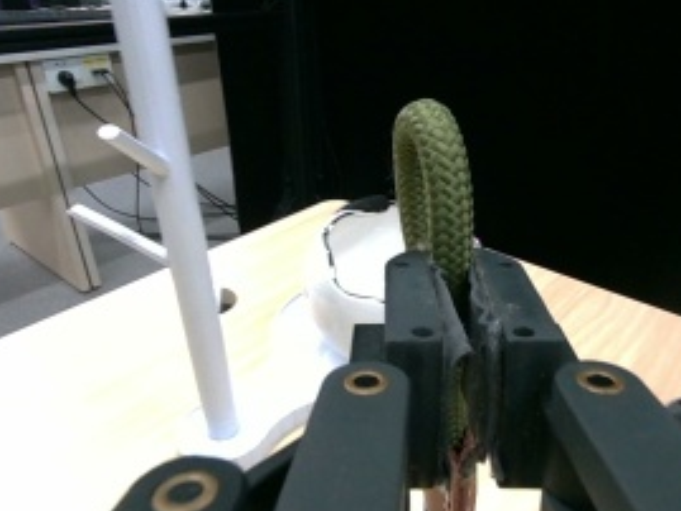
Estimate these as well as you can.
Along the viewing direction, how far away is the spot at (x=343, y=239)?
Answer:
38.6 centimetres
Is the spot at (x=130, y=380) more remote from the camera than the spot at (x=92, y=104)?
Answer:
no
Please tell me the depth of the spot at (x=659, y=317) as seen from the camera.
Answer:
44.7 centimetres
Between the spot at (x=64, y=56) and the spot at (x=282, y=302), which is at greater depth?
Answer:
the spot at (x=64, y=56)
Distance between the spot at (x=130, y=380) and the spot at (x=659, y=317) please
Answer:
43.1 centimetres
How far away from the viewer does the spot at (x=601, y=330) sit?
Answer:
43.5 centimetres
